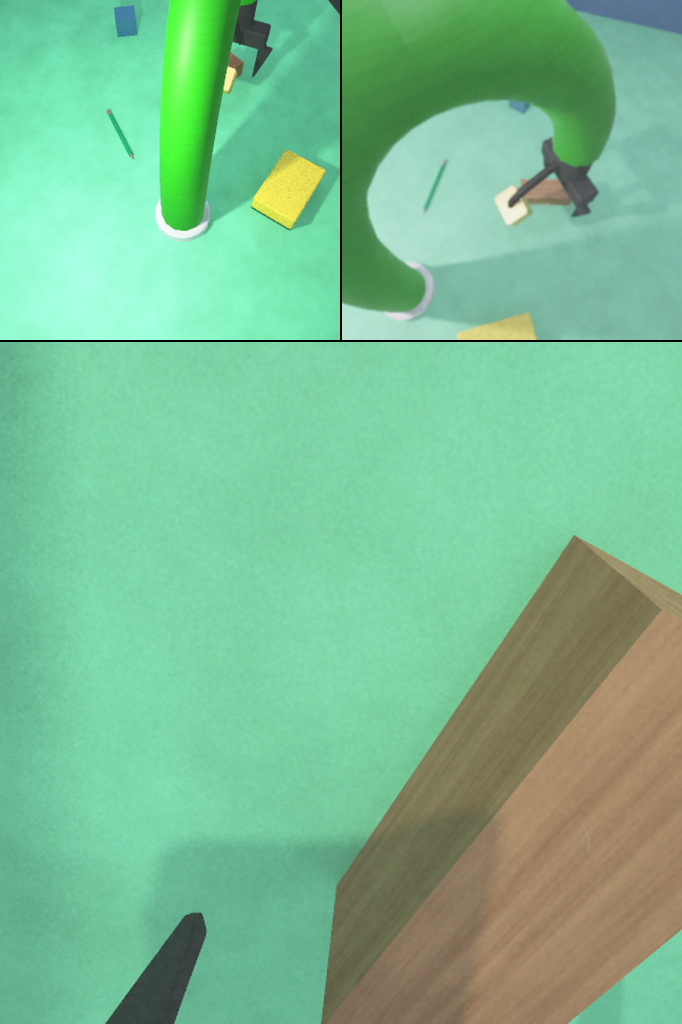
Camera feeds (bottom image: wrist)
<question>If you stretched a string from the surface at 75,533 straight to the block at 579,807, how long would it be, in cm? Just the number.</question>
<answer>9.4</answer>
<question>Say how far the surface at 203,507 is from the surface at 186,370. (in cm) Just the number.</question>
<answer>2.0</answer>
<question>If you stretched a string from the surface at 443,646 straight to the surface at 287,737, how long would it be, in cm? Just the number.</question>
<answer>3.8</answer>
